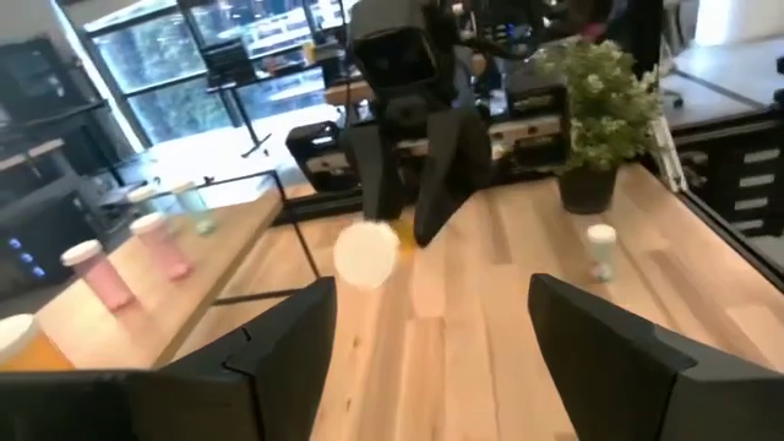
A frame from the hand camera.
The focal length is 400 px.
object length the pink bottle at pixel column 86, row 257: 65 mm
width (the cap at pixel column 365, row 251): 26 mm
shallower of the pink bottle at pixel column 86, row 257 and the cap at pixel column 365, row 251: the cap
